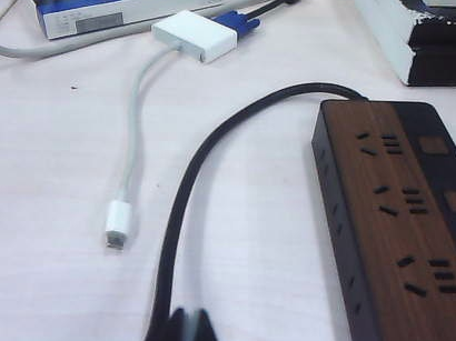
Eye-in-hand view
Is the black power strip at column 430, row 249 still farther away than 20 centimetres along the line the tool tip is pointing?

nope

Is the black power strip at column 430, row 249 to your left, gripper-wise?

nope

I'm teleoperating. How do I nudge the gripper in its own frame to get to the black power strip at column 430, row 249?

right by 9.2 centimetres; down by 8.0 centimetres; forward by 10.2 centimetres

